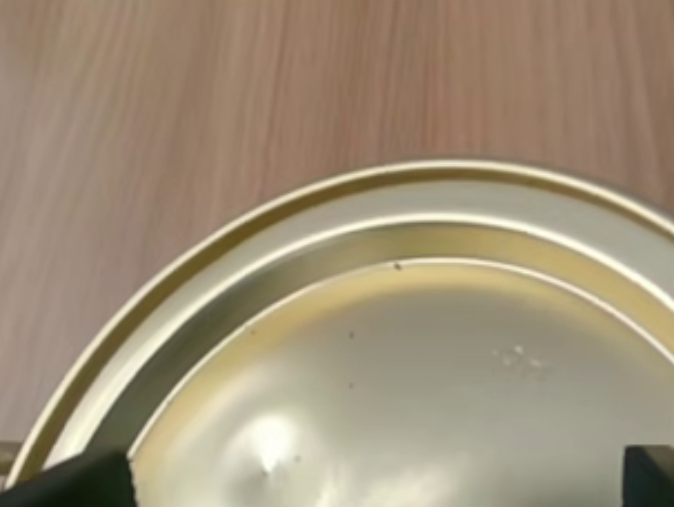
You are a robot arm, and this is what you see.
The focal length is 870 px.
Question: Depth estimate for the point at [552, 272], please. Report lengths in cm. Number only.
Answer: 15.0

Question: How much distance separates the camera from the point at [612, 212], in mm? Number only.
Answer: 144

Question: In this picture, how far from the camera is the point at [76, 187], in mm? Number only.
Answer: 334

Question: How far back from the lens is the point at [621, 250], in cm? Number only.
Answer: 14.1

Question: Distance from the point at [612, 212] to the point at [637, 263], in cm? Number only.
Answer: 1.1

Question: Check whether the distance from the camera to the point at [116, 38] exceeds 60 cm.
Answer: No

